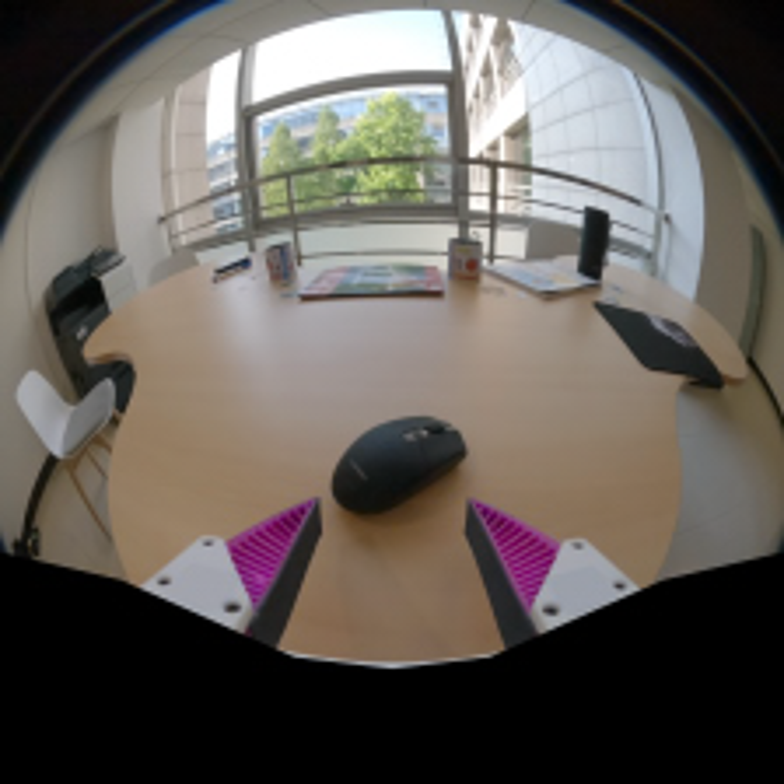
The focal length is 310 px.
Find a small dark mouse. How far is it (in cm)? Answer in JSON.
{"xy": [393, 460], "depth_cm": 20.7}
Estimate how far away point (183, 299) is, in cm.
69.3
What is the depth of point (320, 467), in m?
0.247
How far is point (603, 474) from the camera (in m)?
0.216
